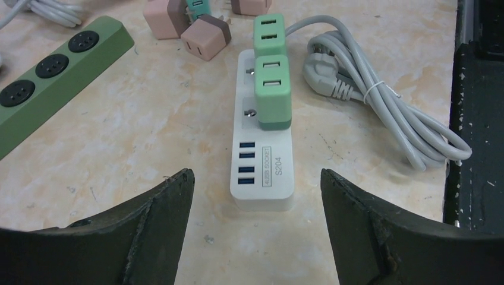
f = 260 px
**Question:** Starting at the middle of the photo, does the path to the dark green power strip at <46, 87> head away from or towards the left border?
Options: away from | towards
**Answer:** towards

**Question:** Suppose the wrist-camera picture is spun 180 degrees. Of the white power strip at <261, 187> or the dark green power strip at <46, 87>, which ends up closer to the image's bottom?
Options: the dark green power strip | the white power strip
**Answer:** the dark green power strip

**Question:** On which side of the dark green power strip at <46, 87>, right or left as the camera sees it, should a brace go so it doesn't tip when the gripper pulls it sideways?
Options: right | left
**Answer:** right

